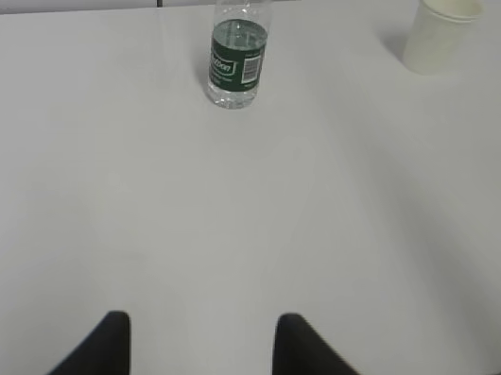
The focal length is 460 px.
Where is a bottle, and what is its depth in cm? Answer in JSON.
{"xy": [241, 23], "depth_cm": 41.0}
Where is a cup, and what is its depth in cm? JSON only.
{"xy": [442, 21], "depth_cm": 51.3}
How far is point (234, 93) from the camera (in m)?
0.49
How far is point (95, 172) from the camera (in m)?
0.45
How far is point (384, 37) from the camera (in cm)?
62.4
